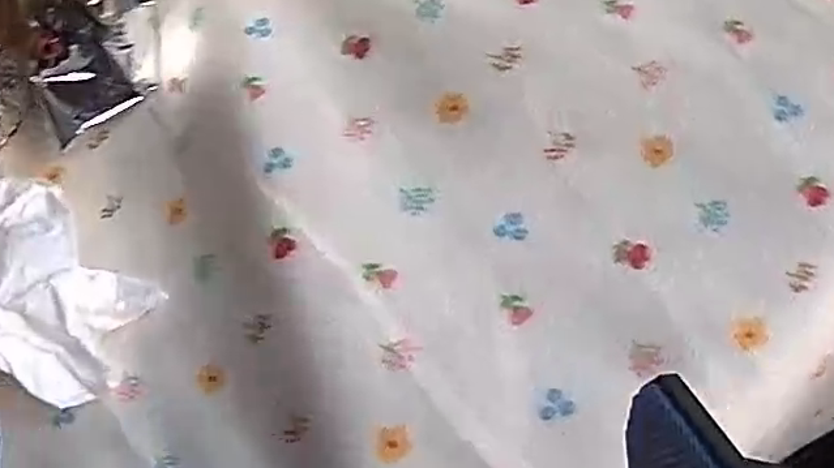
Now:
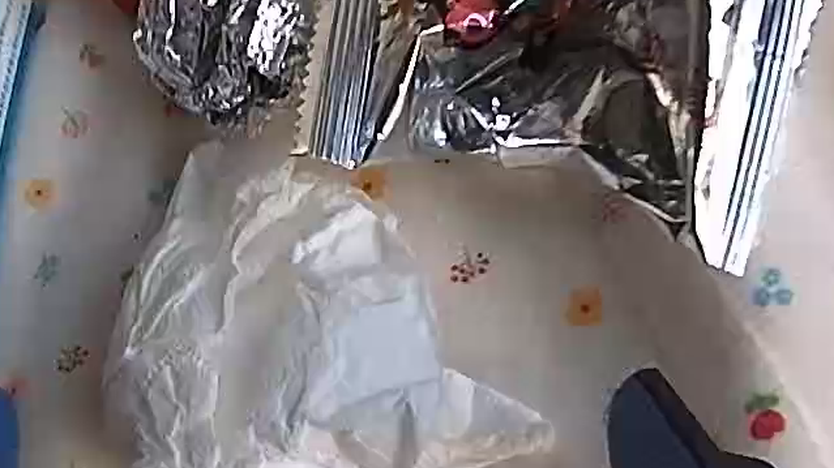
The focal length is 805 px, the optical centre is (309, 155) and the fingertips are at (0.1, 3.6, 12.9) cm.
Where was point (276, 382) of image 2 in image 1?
out of view
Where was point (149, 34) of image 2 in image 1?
out of view
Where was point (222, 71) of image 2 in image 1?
out of view
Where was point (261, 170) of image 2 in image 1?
out of view
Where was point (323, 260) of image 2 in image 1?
[12, 219]
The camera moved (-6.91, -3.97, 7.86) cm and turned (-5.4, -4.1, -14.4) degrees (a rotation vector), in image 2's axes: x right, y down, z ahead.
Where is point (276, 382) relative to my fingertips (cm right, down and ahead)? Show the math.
Same point in image 1: out of view, so can't triangulate
Estimated depth ~ 12.3 cm
Right of the camera = (x - centre x) * depth / focal length = (276 - 309) * 12.3 / 805 = -0.5 cm
Down from the camera = (y - centre y) * depth / focal length = (382 - 155) * 12.3 / 805 = 3.5 cm
Offset = (right, down, depth) - fingertips = (-0.5, 3.5, 12.3) - (0.1, 3.6, 12.9) = (-0.6, -0.1, -0.6) cm
Between the fingers? yes
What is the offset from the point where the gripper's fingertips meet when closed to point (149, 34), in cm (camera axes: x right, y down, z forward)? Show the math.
Same point in image 1: out of view, so can't triangulate
Estimated depth ~ 16.5 cm
Right of the camera = (x - centre x) * depth / focal length = (149 - 309) * 16.5 / 805 = -3.3 cm
Down from the camera = (y - centre y) * depth / focal length = (34 - 155) * 16.5 / 805 = -2.5 cm
Offset = (right, down, depth) - fingertips = (-3.3, -2.5, 16.5) - (0.1, 3.6, 12.9) = (-3.4, -6.1, 3.6) cm
Between the fingers? no
